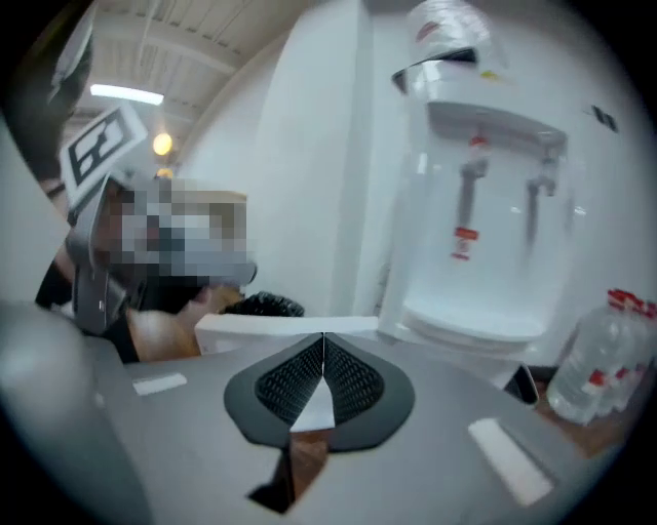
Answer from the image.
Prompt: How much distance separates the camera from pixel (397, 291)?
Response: Estimated at 197 mm.

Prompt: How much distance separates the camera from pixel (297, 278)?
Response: Estimated at 538 mm.

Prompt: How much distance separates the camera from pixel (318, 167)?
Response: Estimated at 454 mm.

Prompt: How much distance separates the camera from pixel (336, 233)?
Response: Estimated at 441 mm.

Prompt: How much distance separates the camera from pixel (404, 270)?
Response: Estimated at 190 mm.

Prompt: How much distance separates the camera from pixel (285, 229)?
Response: Estimated at 547 mm.

